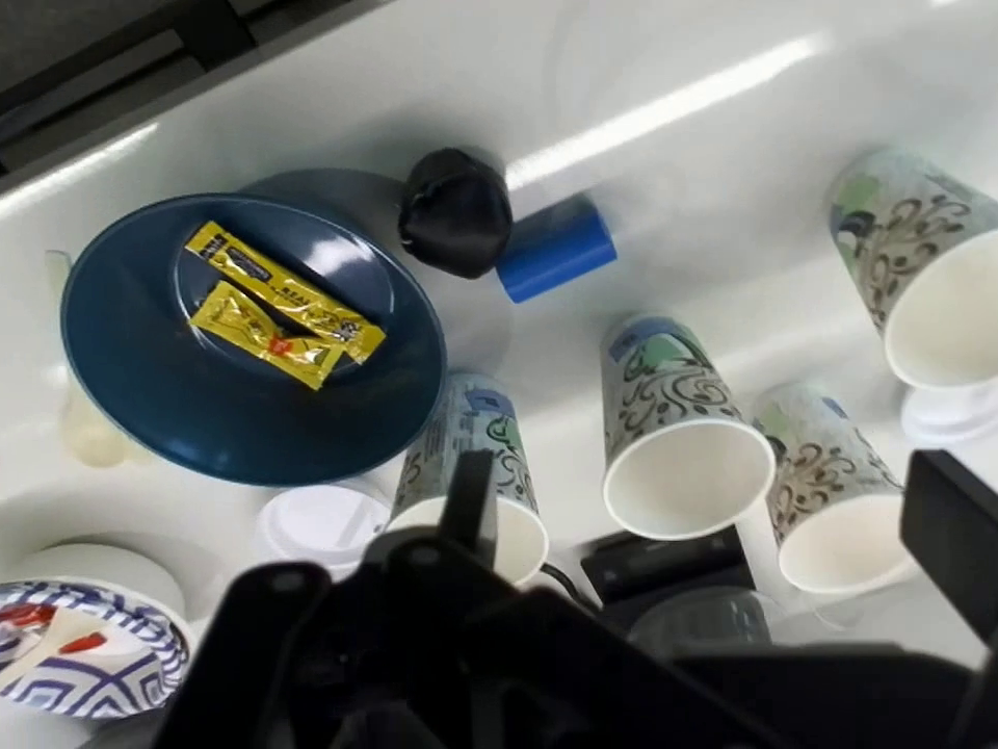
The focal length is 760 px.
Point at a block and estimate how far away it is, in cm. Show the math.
Pixel: (556, 250)
Edge pixels: (497, 272), (605, 223)
Size in pixels = sqrt((605 - 497)^2 + (272 - 223)^2) = 119 px
True size ≈ 6.1 cm
Depth = focal length * true size / size in pixels = 760 * 6.1 / 119 = 39.0 cm
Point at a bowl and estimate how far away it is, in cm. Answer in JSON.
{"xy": [125, 385], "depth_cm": 38.7}
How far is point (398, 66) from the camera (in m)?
0.349
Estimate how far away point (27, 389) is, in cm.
44.8
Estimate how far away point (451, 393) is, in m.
0.451
